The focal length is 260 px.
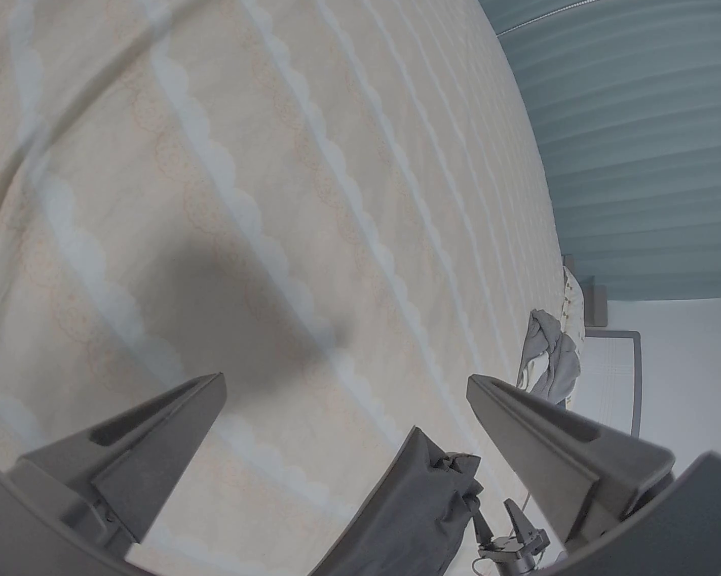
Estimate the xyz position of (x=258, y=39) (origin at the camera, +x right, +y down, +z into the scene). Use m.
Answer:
(-0.065, -0.160, 0.117)

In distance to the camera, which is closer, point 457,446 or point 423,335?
point 423,335

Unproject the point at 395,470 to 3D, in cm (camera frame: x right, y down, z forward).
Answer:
(3.4, 16.9, 21.9)

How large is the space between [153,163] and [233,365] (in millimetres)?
108

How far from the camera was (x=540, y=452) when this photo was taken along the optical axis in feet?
0.186

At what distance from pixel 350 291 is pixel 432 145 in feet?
0.637

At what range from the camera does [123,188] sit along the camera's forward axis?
8.4 centimetres

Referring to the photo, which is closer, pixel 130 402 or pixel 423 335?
pixel 130 402

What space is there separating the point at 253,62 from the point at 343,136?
81mm

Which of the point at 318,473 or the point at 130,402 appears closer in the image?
the point at 130,402

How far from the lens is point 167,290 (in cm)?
10.3

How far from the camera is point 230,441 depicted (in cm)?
12.5

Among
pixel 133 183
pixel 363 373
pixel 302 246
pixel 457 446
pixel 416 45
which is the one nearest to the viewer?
pixel 133 183

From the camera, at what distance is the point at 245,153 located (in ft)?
0.409

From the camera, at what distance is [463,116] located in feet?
1.063

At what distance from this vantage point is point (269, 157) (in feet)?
0.441

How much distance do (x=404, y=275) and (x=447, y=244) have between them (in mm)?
85

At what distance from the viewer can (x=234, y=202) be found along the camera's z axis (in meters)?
0.123

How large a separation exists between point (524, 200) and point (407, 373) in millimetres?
581

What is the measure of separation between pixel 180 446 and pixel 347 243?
147 millimetres

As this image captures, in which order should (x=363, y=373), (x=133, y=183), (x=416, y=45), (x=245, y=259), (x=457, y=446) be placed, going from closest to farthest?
1. (x=133, y=183)
2. (x=245, y=259)
3. (x=363, y=373)
4. (x=416, y=45)
5. (x=457, y=446)

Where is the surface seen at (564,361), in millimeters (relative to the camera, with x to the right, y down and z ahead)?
(482, 185, 532)

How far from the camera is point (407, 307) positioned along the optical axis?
0.228 metres
